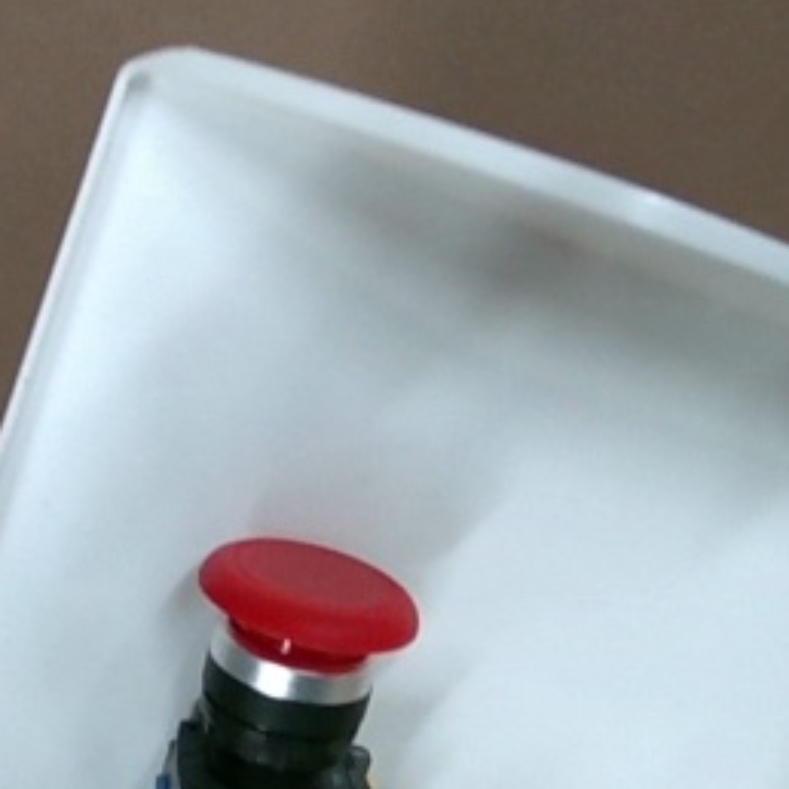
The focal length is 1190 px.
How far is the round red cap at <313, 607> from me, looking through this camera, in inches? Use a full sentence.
The range from the camera to the round red cap at <313, 607> is 8.0in.
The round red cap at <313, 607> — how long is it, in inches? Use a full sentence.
The true length of the round red cap at <313, 607>, not its pixel size, is 1.5in.
